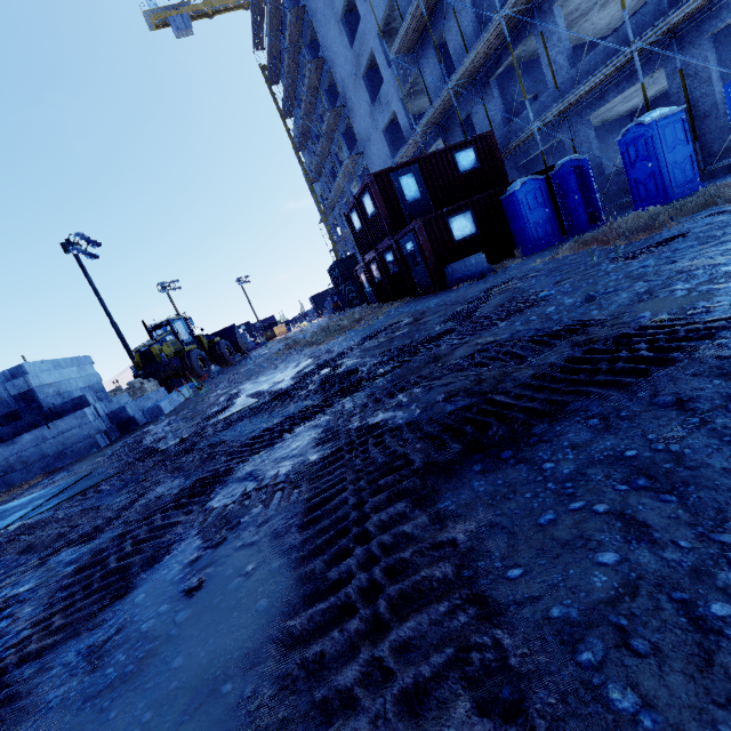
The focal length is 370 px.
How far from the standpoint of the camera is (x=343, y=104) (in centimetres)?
3147

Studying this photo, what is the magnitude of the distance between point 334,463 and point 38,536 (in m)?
3.73

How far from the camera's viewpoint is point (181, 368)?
20438 mm

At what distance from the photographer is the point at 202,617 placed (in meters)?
1.75

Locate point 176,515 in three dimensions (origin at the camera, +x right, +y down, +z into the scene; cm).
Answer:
(-150, 119, 290)

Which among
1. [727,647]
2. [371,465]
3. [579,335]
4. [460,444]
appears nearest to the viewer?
[727,647]

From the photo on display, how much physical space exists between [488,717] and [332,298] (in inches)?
1793

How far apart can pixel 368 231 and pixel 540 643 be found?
17.5 metres

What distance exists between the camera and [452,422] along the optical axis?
2.64m

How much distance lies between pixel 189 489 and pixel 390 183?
14.5 metres

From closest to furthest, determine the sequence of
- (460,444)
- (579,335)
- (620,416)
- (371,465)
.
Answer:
(620,416) → (460,444) → (371,465) → (579,335)

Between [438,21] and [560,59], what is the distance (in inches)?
324

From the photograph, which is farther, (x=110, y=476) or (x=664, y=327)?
(x=110, y=476)

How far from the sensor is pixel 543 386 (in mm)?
2531

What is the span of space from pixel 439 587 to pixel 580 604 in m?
0.42

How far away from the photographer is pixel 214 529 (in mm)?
2527

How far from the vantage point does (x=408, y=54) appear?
2148 cm

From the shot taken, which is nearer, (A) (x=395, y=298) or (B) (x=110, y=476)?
(B) (x=110, y=476)

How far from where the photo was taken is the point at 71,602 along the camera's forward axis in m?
2.25

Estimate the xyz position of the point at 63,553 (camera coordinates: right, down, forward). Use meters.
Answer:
(-2.62, 1.63, 3.17)

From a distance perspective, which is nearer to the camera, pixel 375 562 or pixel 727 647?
pixel 727 647

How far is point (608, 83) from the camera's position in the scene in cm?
1273

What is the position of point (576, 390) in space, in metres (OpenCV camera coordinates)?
(1.33, 0.15, 2.30)
